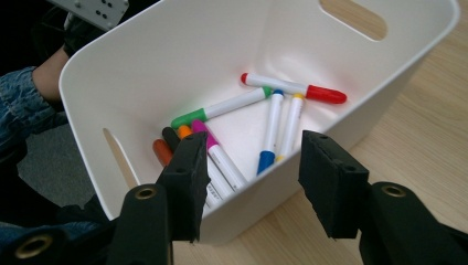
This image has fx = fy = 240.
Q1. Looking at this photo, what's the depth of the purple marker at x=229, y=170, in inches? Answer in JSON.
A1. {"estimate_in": 10.2}

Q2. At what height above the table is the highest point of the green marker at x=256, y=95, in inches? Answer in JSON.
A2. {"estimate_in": 0.9}

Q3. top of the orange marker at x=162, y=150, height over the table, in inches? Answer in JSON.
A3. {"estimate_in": 0.9}

